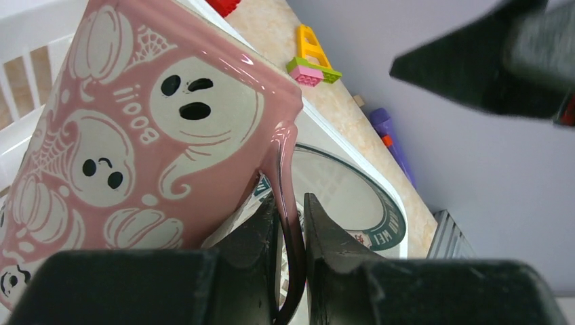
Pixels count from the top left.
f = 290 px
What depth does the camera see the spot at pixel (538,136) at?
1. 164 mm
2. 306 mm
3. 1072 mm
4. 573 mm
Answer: 4.
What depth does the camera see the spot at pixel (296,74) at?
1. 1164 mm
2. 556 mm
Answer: 2.
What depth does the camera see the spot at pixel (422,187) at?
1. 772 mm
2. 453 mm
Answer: 1.
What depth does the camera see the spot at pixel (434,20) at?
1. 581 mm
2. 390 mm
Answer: 1.
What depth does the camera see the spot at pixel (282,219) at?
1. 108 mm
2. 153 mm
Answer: 1.
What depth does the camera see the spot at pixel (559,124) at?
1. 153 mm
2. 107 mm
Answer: 1.
